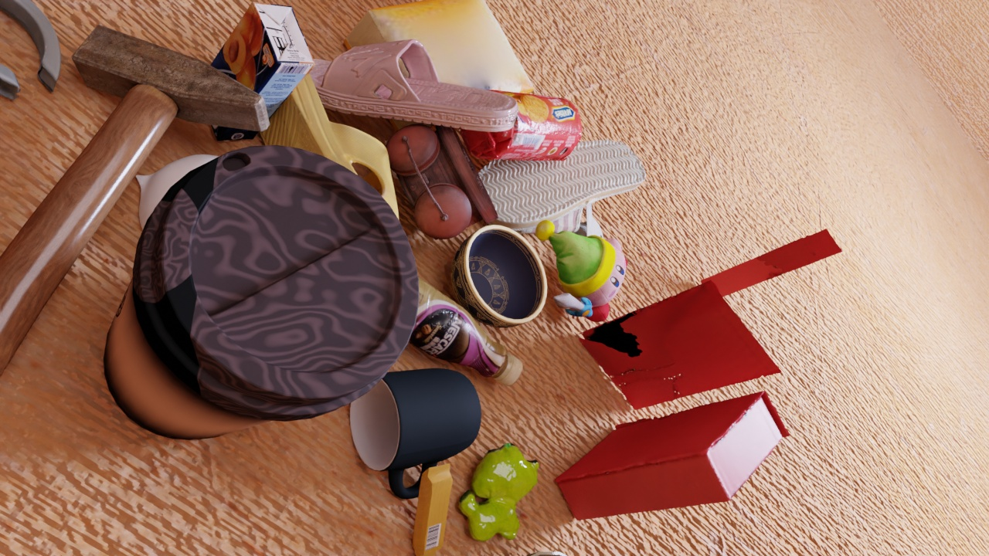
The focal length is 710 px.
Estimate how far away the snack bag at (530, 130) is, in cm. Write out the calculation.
Opposite edges: (461, 131), (581, 131)
Actual size across the view ≈ 14.0 cm
Size in pixels = 581 - 461 = 120 px
Distance = focal length · actual size / size in pixels = 710 · 14.0 / 120 = 82.8 cm
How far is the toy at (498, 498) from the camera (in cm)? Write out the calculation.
Opposite edges: (515, 445), (478, 541)
Actual size across the view ≈ 10.3 cm
Size in pixels = √((515 - 478)² + (541 - 445)²) = 103 px
Distance = focal length · actual size / size in pixels = 710 · 10.3 / 103 = 71.0 cm
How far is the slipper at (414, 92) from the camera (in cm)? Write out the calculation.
Opposite edges: (310, 72), (515, 100)
Actual size across the view ≈ 20.8 cm
Size in pixels = √((515 - 310)² + (100 - 72)²) = 207 px
Distance = focal length · actual size / size in pixels = 710 · 20.8 / 207 = 71.3 cm
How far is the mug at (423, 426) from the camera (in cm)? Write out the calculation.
Opposite edges: (368, 467), (464, 375)
Actual size across the view ≈ 12.2 cm
Size in pixels = √((464 - 368)² + (467 - 375)²) = 133 px
Distance = focal length · actual size / size in pixels = 710 · 12.2 / 133 = 65.1 cm
